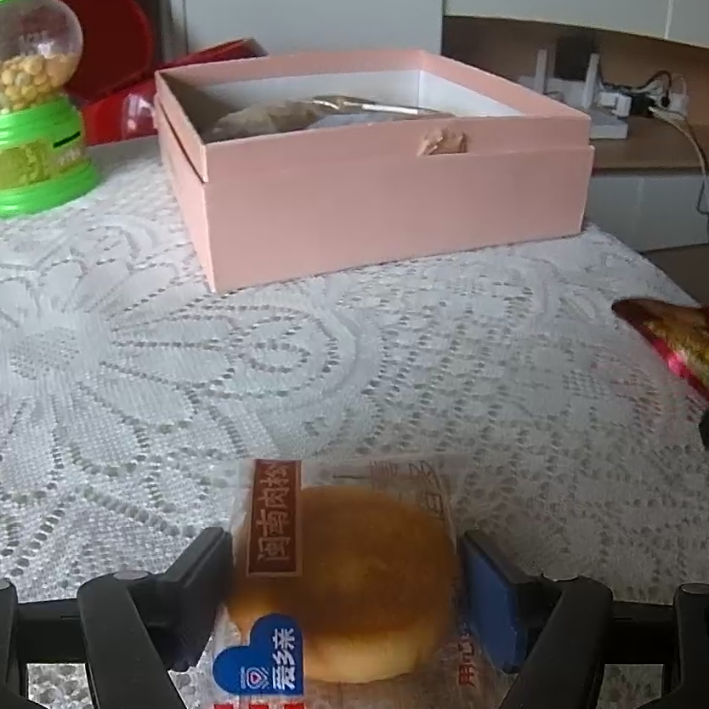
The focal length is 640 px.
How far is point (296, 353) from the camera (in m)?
0.234
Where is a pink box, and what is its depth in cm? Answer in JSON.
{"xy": [341, 196], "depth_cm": 25.9}
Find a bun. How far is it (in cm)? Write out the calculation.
Location: (370, 599)
Edges: (235, 571), (453, 597)
Span in pixels = √((453 - 235)² + (597 - 571)²) = 220 px
Real span ≈ 4.6 cm
Depth = focal length × real span / span in pixels = 640 × 4.6 / 220 = 13.4 cm
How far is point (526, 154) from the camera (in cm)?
27.7
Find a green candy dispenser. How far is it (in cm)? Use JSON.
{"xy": [15, 62], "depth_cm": 30.3}
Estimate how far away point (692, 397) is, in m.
0.216
